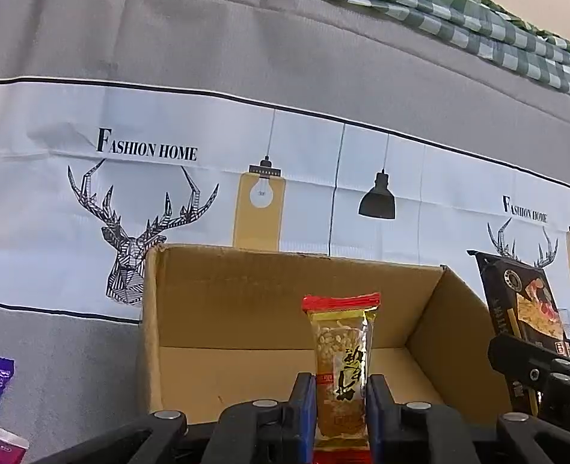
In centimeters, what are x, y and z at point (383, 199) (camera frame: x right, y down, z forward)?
(13.7, -4.7, 62.1)

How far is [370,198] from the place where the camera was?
24.22 inches

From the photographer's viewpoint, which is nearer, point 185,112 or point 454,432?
point 454,432

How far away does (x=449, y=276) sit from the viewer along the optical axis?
41.0 centimetres

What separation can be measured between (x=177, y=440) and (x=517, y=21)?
84.9 cm

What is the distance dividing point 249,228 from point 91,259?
20.0 centimetres

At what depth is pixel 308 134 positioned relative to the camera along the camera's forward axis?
1.901 feet

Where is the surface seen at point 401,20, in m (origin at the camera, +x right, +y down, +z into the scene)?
(0.158, -0.311, 0.585)

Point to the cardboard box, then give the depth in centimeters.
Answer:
(294, 331), 40.2 centimeters

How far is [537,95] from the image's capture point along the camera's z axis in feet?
2.29

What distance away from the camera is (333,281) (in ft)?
1.26

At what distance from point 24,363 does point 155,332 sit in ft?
0.66

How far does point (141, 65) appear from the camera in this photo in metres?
0.50

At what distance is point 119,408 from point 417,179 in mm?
500

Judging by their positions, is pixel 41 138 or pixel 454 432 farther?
pixel 41 138

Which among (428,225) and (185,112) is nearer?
(185,112)

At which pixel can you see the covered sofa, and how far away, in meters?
(54, 356), 0.354 meters

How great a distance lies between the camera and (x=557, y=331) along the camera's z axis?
202 mm

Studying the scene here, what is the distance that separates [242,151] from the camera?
0.56 metres
